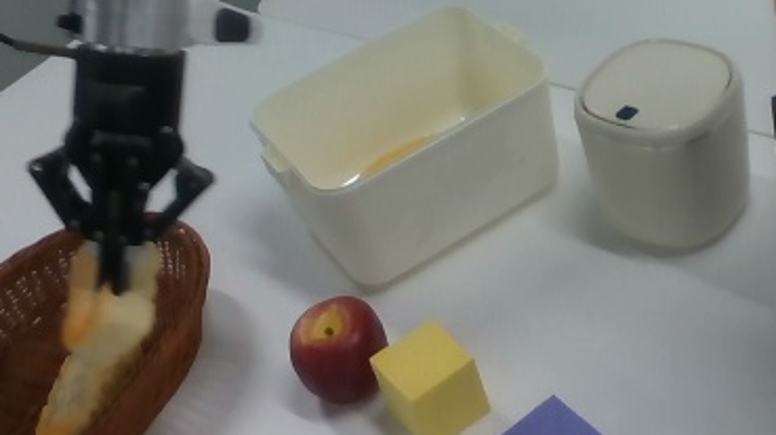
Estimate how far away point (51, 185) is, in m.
0.899
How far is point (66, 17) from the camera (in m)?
0.858
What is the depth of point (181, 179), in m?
0.899
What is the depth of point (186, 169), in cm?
89.8
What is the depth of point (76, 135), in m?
0.895
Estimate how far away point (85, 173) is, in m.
0.897
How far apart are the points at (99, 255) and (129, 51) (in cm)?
15.4
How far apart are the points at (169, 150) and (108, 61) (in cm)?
7.7
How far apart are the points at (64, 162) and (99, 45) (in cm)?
9.7
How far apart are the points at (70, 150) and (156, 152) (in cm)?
6.2
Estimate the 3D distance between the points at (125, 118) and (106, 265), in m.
0.116
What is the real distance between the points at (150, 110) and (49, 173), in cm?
9.4
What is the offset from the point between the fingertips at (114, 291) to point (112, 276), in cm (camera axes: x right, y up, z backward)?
-0.1, 1.1, 0.3
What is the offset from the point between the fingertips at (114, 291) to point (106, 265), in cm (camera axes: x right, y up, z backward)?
-0.2, 2.0, 1.3
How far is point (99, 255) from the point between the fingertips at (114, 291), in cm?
3.0
